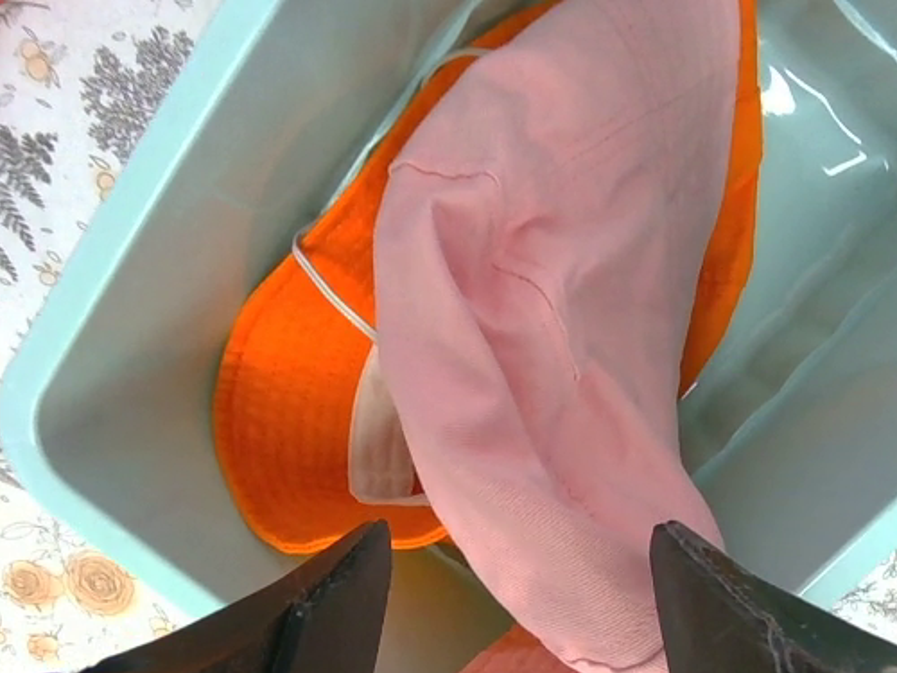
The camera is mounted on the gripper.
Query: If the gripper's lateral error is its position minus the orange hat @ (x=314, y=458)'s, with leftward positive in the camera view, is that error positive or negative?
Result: negative
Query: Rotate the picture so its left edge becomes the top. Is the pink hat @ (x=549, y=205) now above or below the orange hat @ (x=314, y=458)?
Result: below
